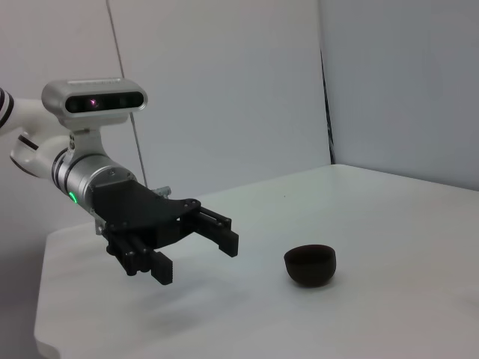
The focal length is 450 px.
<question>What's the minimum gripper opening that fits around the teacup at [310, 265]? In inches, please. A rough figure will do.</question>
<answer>I'd estimate 2 in.</answer>
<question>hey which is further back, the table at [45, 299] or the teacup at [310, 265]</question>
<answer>The table is deeper.</answer>
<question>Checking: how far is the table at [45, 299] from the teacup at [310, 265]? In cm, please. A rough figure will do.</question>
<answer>Roughly 31 cm in a straight line.</answer>
